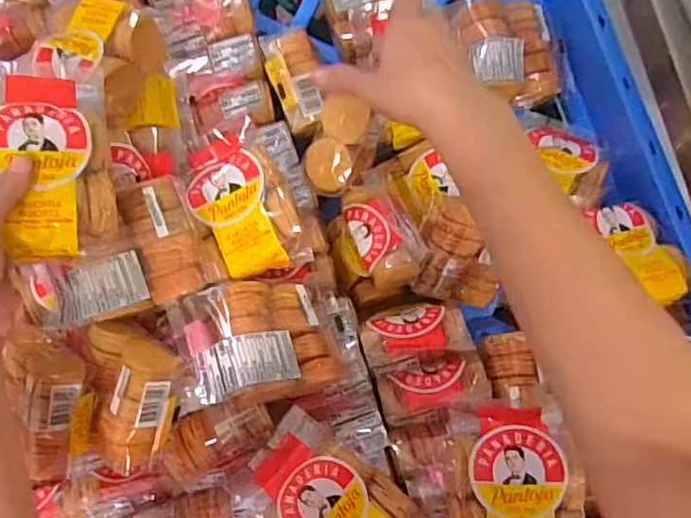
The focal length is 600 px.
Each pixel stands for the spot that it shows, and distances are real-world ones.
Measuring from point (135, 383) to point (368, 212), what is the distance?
23.9cm

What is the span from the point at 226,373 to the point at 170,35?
1.012ft

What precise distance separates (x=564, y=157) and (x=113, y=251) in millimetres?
385

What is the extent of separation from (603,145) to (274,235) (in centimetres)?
32.4

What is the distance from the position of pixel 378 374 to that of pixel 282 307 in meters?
0.103

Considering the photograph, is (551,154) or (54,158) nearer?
(54,158)

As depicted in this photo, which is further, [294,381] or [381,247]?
[381,247]

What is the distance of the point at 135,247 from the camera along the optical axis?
1.380 ft

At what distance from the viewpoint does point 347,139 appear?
1.608ft

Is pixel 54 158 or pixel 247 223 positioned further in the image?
pixel 247 223

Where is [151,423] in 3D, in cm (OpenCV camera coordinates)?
(-13.6, 11.5, 40.1)

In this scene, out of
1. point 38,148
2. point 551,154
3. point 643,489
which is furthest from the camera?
point 551,154

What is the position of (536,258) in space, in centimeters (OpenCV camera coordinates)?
(10.0, 0.1, 34.5)

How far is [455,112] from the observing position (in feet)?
1.228

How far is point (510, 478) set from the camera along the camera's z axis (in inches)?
16.64

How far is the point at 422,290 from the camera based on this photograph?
21.28 inches

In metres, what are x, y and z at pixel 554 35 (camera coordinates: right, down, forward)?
(0.186, -0.205, 0.604)

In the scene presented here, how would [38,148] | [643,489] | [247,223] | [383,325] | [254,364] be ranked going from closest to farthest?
[643,489], [38,148], [254,364], [247,223], [383,325]

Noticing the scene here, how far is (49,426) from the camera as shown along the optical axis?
1.274 feet

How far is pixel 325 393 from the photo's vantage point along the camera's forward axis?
47.7 centimetres

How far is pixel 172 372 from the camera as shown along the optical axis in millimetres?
400

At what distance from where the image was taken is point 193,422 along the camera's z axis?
0.436 meters

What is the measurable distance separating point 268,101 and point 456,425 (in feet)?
1.028
